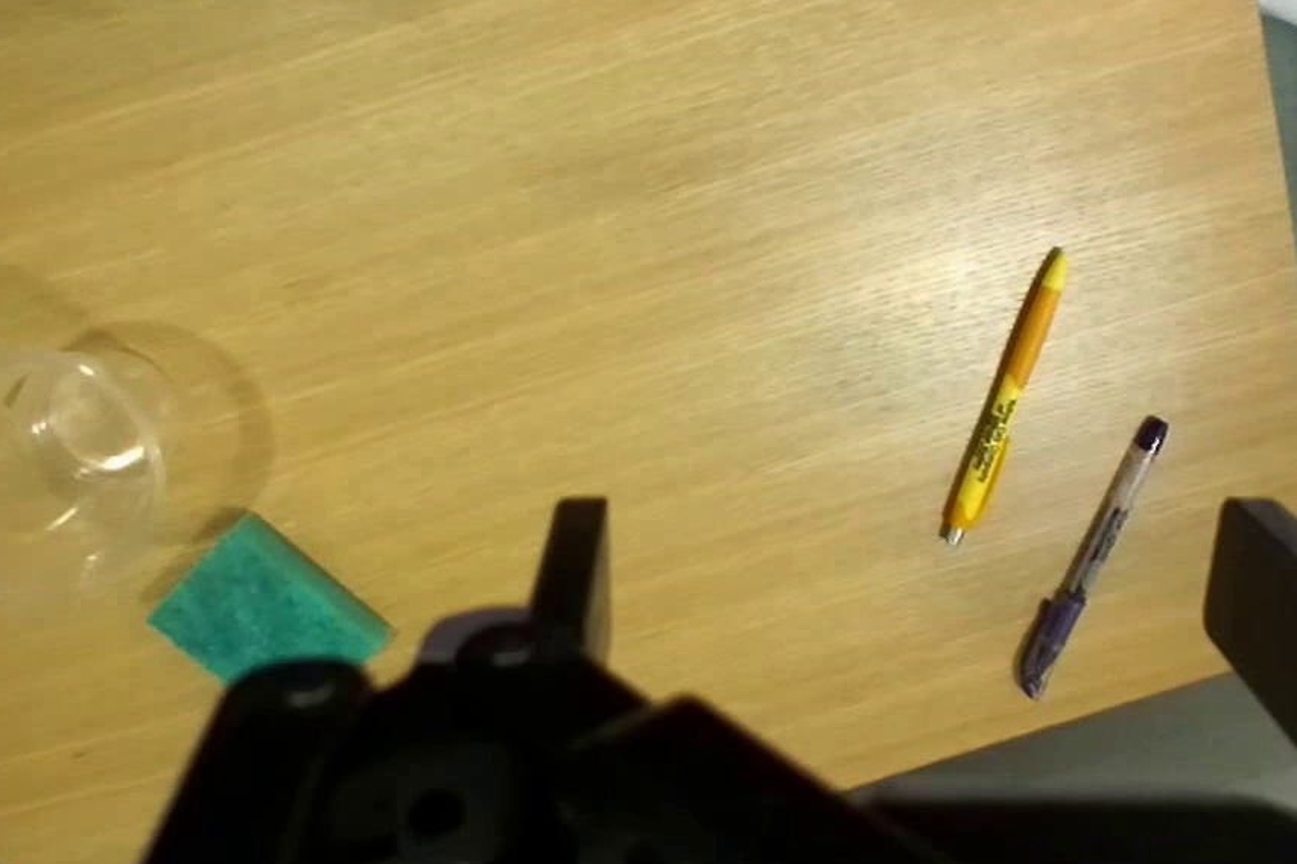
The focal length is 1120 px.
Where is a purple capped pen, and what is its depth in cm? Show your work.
Position in the image: (1092, 554)
Endpoints: (1020, 689), (1158, 418)
Size in the image = sqrt((1158 - 1020)^2 + (689 - 418)^2) = 304 px
Real size ≈ 14.2 cm
Depth = focal length * real size / size in the image = 1120 * 14.2 / 304 = 52.3 cm
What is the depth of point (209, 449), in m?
0.473
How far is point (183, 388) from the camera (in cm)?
46.5
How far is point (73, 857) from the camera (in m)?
0.525
